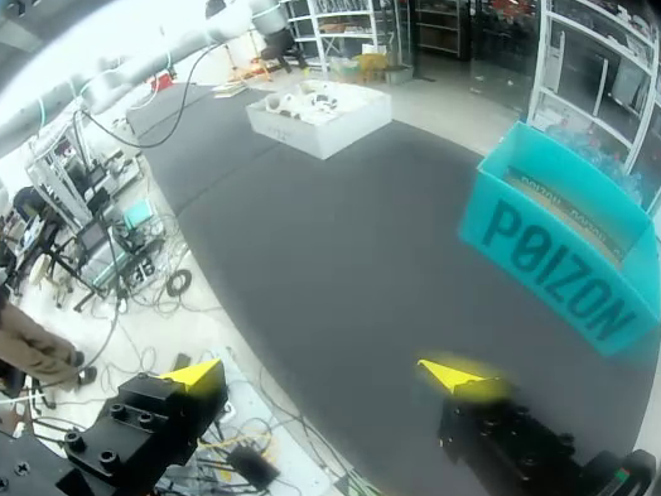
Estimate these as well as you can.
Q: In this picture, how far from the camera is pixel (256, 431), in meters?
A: Looks like 0.824 meters.
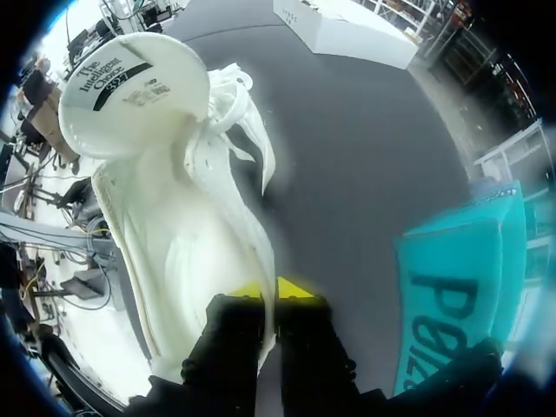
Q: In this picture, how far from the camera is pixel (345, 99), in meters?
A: Looks like 0.245 meters.
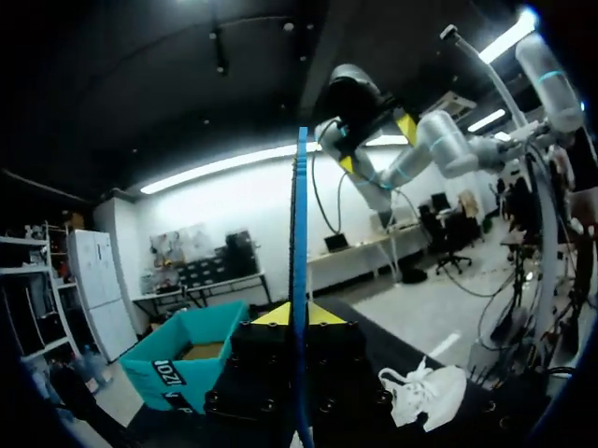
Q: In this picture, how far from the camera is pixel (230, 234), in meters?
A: Looks like 2.770 meters.
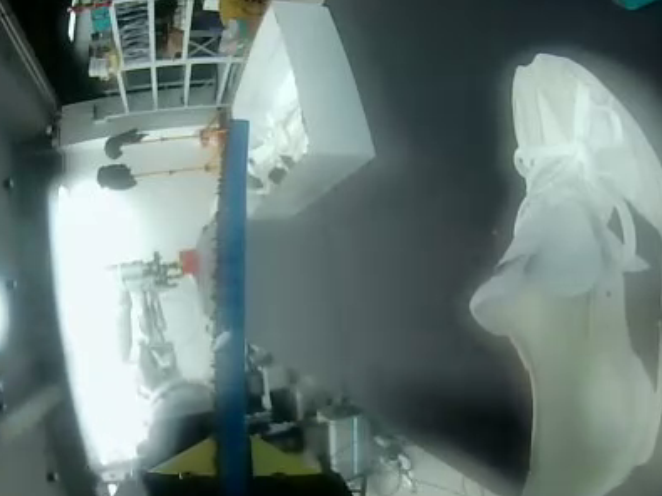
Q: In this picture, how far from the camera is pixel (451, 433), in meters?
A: Looks like 0.362 meters.
